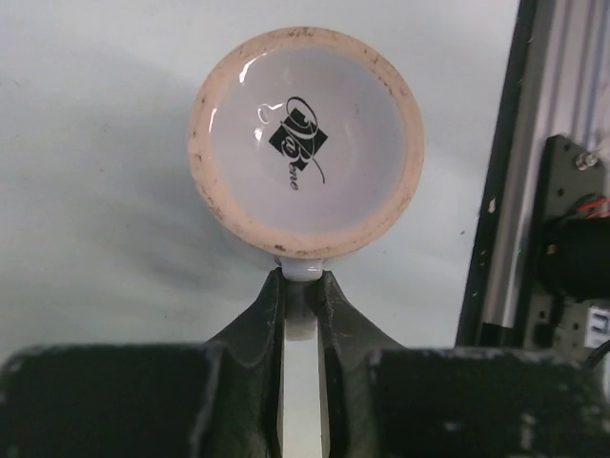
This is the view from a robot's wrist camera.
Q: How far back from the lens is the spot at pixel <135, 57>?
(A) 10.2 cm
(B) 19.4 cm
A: (B) 19.4 cm
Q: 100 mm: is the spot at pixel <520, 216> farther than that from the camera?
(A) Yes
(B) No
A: (A) Yes
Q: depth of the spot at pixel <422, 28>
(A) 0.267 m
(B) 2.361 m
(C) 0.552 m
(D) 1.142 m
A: (A) 0.267 m
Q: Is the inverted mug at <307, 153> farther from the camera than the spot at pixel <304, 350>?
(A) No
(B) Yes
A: (A) No
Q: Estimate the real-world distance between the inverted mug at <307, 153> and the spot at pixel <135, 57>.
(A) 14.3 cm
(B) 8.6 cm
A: (A) 14.3 cm
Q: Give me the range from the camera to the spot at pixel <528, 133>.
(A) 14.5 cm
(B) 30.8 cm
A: (B) 30.8 cm
